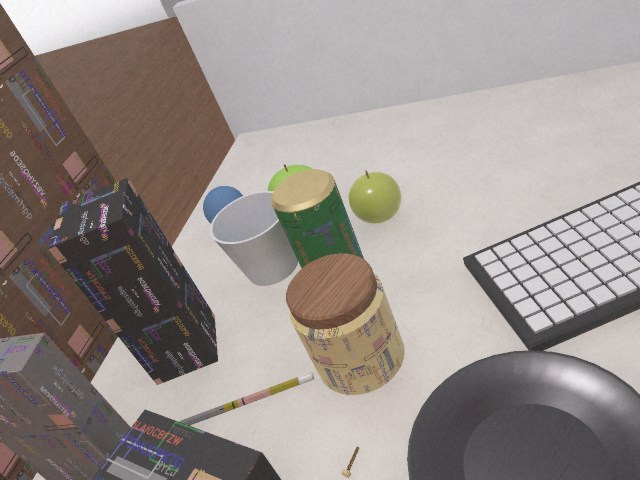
From the lens, the box at (135, 280) is about 53.3 cm away.
The range from the camera to the pencil at (249, 399) is 55.0 cm.
Pixel (587, 435) has a depth from the camera of 42.7 cm.
From the box at (135, 280) to the can at (314, 216) it is 17.3 cm.
The jar at (345, 323) sits 46.6 cm from the camera.
